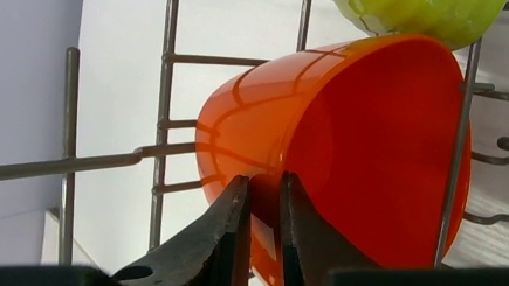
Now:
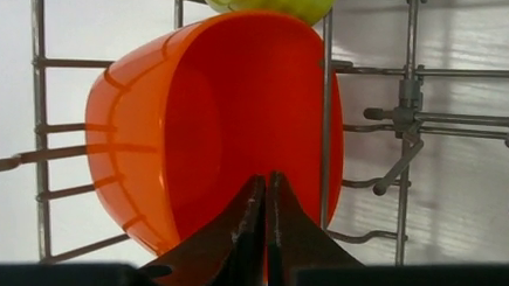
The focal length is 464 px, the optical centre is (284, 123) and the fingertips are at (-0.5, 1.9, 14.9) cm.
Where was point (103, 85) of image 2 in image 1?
[222, 98]
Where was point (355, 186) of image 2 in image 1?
[478, 221]
